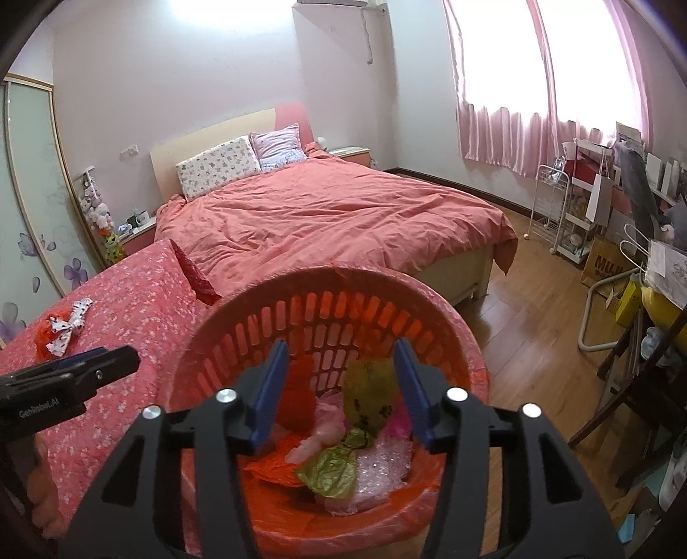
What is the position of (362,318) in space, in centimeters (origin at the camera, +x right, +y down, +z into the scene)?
(2.4, 4.5, 31.4)

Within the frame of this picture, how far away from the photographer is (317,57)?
1.94 m

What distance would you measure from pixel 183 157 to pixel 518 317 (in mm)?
2615

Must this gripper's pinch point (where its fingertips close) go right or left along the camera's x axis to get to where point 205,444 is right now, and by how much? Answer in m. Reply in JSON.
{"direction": "left", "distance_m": 0.036}

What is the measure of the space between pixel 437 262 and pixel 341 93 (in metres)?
2.39

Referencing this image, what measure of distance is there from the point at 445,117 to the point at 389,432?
8.957 ft

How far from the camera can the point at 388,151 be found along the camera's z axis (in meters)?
2.88

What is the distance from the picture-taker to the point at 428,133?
237.4 cm

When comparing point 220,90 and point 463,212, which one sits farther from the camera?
point 220,90

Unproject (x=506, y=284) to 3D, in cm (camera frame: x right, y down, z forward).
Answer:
(90.3, 1.4, 124.9)

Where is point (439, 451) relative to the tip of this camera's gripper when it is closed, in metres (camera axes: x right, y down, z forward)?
(0.027, 0.012, -0.068)

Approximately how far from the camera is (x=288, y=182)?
64.21 inches

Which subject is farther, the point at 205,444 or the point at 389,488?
the point at 389,488

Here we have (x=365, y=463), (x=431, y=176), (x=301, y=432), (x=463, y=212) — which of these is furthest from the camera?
(x=431, y=176)

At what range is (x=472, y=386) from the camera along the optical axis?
0.509 ft

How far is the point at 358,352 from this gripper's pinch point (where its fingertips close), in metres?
0.23

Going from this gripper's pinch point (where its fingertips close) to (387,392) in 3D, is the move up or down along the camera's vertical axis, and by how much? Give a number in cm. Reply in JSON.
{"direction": "down", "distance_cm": 9.6}

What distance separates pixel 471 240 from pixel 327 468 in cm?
84.5

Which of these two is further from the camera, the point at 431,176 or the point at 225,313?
the point at 431,176

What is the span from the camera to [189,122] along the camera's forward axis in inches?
67.68

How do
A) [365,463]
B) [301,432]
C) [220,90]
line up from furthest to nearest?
[220,90] → [301,432] → [365,463]

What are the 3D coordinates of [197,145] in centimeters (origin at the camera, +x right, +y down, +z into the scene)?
(-123.9, -116.1, 179.4)

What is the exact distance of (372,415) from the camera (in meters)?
0.28

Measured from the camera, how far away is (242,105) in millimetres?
1883

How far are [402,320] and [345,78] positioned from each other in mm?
2902

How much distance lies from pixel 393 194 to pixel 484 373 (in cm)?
107.6

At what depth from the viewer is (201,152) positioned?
182.9cm
